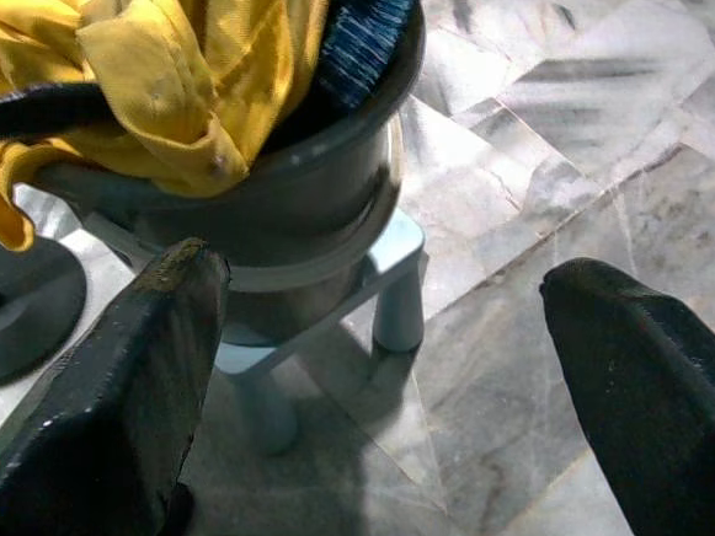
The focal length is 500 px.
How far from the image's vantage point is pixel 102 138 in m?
0.229

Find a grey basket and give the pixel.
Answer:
[311, 185]

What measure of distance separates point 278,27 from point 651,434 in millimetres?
241

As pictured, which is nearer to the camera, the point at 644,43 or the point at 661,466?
the point at 661,466

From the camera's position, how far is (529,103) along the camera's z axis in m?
1.027

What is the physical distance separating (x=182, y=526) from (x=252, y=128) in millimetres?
597

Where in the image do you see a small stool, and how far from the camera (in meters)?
[399,310], 0.684 meters

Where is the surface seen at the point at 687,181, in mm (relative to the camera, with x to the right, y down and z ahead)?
(611, -160, 930)

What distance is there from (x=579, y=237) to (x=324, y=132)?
0.722 m

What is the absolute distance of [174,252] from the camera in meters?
0.090

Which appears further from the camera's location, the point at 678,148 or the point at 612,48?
the point at 612,48

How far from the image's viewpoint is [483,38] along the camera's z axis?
1129 mm

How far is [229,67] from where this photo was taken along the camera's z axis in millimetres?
241

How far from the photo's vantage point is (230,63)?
0.241 metres

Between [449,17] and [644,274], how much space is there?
0.731 metres

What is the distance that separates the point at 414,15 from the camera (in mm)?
302

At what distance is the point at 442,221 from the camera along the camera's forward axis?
2.915 feet

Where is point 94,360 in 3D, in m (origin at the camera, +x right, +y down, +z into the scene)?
(-0.033, 0.012, 0.061)
